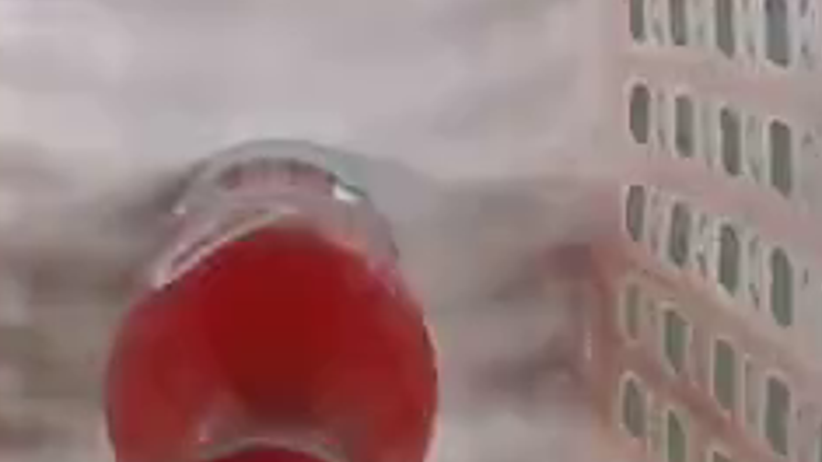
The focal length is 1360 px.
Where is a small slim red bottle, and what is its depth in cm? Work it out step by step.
Pixel: (267, 362)
Endpoints: (113, 448), (428, 448)
Size in pixels = 428 - 113 = 315 px
Real size ≈ 4.1 cm
Distance from the camera = focal length · real size / size in pixels = 1360 · 4.1 / 315 = 17.7 cm
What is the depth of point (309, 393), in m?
0.164
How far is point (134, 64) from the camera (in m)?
0.307
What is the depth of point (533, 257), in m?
0.314
